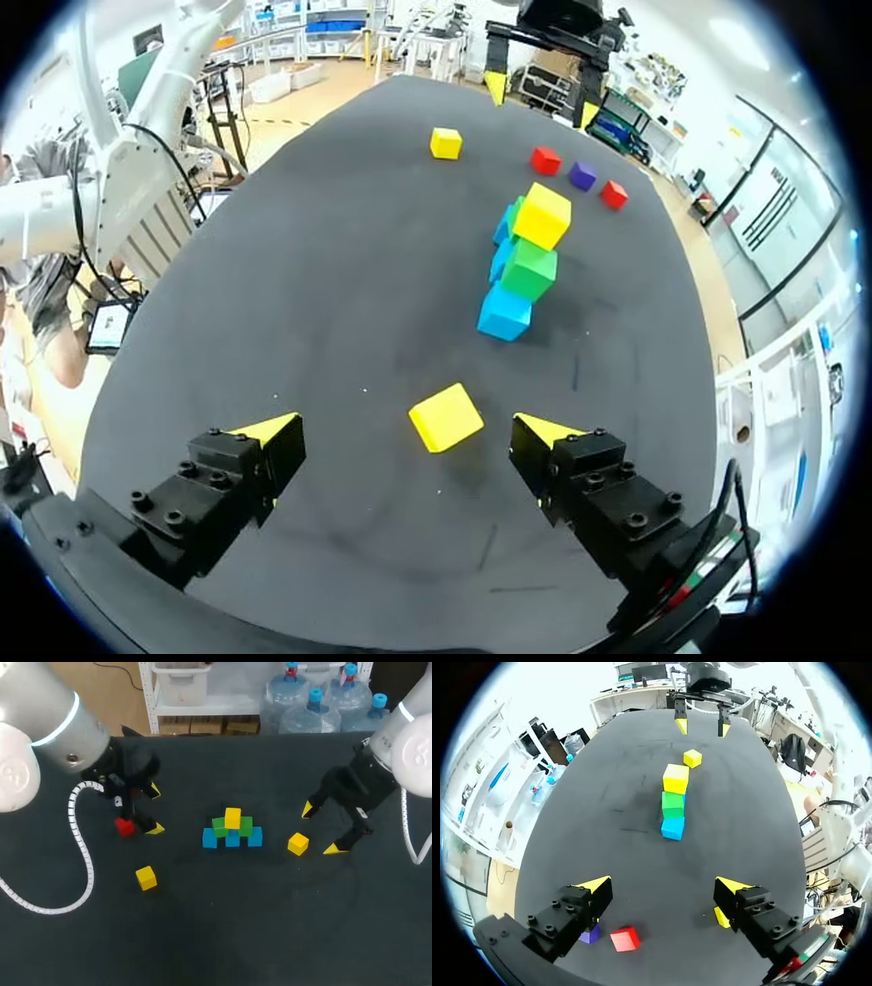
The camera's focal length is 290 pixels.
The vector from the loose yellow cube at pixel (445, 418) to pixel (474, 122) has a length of 0.468m.
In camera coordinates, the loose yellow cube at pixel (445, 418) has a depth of 0.152m.
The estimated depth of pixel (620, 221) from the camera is 0.336m.
